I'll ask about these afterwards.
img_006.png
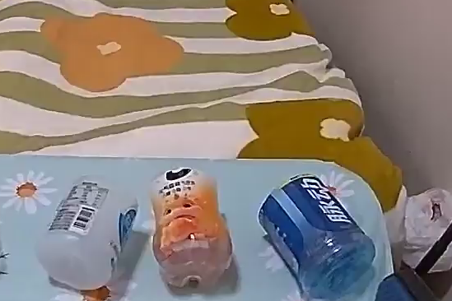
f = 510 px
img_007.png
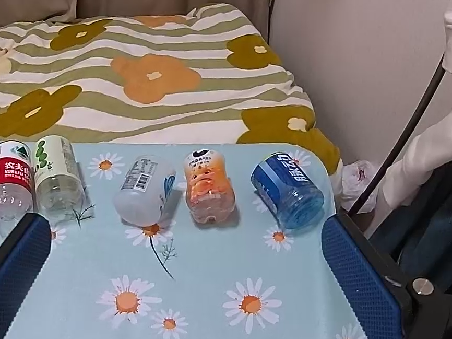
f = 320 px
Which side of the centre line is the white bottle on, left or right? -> left
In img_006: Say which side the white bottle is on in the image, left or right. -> left
